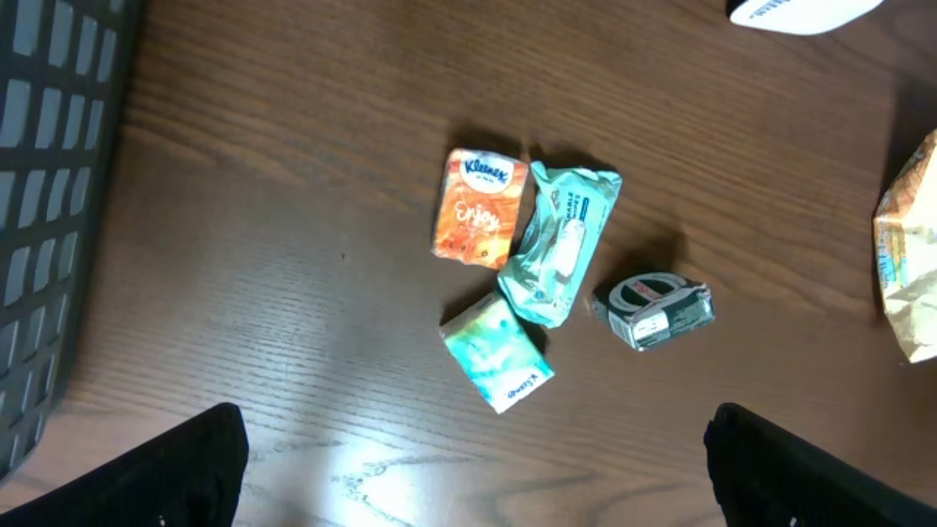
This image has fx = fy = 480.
Is the width of the orange packet at pixel (486, 176) above 0.087m? Answer yes or no.
no
Sanity check: how long is the orange packet at pixel (486, 176) really (m)? A rough figure will do. Tell me briefly.
Best guess, 0.07m.
Next, the distance between the teal packet at pixel (542, 275) and the orange packet at pixel (486, 176). Measure in m. A rough figure will do. Answer in a sentence.
My estimate is 0.08m.
Checking: how far is the orange packet at pixel (486, 176) from my camera right now (m)? A rough figure will do. Answer in a sentence.
The orange packet at pixel (486, 176) sits about 0.31m away.
